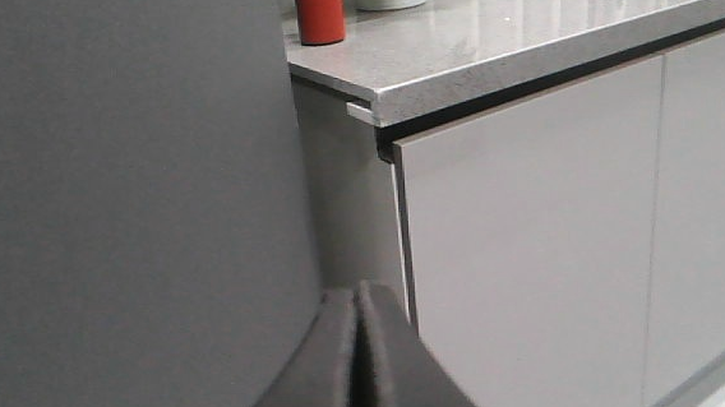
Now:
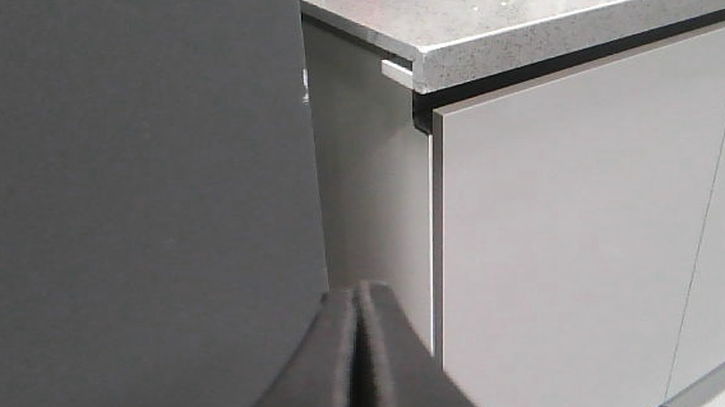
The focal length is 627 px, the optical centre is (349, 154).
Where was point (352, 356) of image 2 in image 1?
on the gripper
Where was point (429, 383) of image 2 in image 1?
on the gripper
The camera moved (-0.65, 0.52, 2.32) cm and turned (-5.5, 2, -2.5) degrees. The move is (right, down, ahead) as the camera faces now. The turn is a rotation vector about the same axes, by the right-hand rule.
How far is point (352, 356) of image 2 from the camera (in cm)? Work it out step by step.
Match in image 1: it moves with the camera, so can't triangulate
Depth by eye ≈ 9.0 cm
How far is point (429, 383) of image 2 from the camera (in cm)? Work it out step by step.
Match in image 1: it moves with the camera, so can't triangulate
Depth by eye ≈ 8.1 cm
